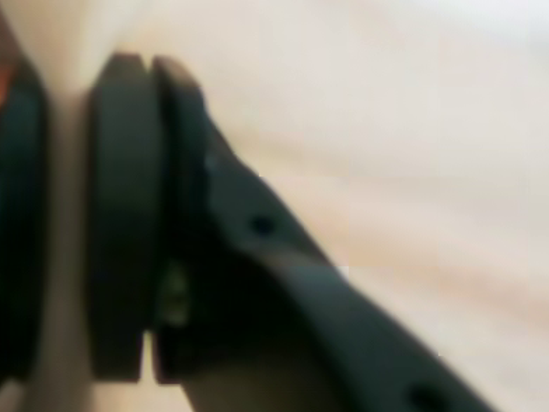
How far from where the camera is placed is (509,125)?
0.221m

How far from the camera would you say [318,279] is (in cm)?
8.2

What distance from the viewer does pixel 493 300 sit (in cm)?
21.5

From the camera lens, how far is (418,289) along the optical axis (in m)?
0.204

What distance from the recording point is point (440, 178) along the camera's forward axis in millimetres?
210

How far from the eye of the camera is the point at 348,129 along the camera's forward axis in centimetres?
19.5

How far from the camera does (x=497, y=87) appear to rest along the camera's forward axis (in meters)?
0.220

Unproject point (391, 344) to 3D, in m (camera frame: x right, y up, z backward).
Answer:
(0.010, -0.012, -0.075)

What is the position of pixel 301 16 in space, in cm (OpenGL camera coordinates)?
(0.6, 4.7, -19.1)

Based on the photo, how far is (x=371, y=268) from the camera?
0.643ft

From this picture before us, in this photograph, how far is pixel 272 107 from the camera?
184 millimetres
